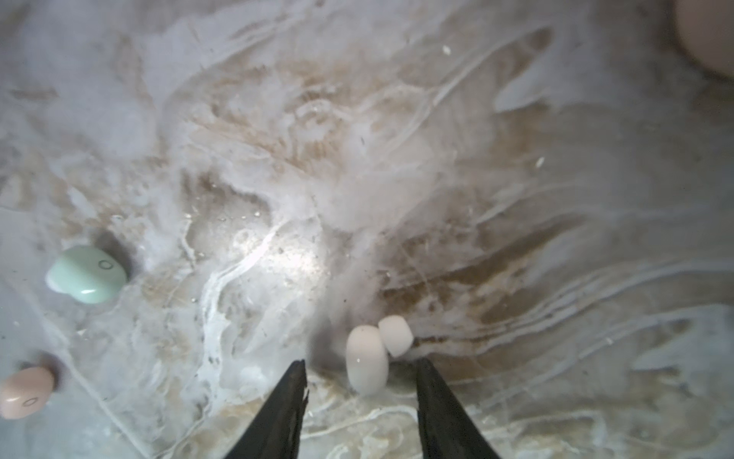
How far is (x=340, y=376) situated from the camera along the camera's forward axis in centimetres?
10.2

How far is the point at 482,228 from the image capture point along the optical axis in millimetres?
82

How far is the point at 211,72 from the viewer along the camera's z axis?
0.262ft

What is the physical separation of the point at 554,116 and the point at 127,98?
0.133 meters

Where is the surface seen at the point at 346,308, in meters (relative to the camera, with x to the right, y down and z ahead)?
(-0.006, 0.028, 0.094)

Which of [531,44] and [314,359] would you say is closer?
[531,44]

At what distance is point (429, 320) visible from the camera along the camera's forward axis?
92 millimetres

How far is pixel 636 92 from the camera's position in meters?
0.068

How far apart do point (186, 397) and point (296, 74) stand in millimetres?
134

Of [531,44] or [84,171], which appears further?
[84,171]

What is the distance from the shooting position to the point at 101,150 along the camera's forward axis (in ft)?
0.298

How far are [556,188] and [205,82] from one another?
112 mm

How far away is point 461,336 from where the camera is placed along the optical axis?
91 millimetres

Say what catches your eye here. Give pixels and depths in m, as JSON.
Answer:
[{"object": "white earbud", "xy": [366, 360], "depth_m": 0.091}]

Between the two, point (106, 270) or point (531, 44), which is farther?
point (106, 270)

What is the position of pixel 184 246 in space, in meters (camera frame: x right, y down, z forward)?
(-0.066, 0.007, 0.096)

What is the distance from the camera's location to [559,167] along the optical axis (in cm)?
7.5

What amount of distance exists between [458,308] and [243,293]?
0.079 metres
